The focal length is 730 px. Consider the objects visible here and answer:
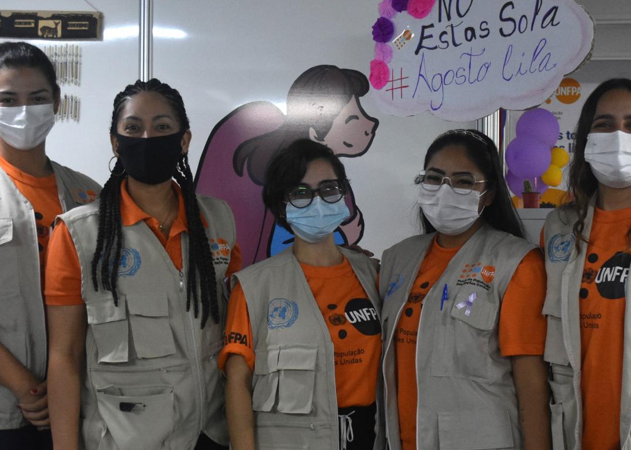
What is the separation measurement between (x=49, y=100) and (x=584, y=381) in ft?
5.40

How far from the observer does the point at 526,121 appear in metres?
2.64

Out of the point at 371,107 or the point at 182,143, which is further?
the point at 371,107

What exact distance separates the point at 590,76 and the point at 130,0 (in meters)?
4.09

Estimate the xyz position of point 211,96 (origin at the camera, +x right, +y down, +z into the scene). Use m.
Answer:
(-0.44, -0.55, 3.17)

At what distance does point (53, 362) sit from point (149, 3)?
6.09 feet

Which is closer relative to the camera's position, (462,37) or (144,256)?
(144,256)

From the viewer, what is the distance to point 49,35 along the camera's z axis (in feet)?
10.9

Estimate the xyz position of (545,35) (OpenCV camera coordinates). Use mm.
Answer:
(717, -592, 2233)

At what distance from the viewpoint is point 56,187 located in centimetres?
224

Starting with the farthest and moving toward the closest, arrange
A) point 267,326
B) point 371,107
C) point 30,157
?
point 371,107 → point 30,157 → point 267,326

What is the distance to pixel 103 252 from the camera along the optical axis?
1.88 metres

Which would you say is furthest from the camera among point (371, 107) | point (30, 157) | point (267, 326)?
point (371, 107)

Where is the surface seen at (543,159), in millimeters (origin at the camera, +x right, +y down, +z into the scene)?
(854, -247, 2685)

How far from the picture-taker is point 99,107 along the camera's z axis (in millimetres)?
3281

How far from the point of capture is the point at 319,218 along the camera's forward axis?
1926 mm

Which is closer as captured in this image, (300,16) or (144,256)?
(144,256)

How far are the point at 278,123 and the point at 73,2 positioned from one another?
1.07 meters

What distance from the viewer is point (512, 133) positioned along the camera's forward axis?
4.13m

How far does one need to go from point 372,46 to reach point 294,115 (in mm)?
431

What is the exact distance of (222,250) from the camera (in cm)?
210

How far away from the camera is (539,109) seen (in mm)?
2588

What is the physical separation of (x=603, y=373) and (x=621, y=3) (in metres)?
3.14
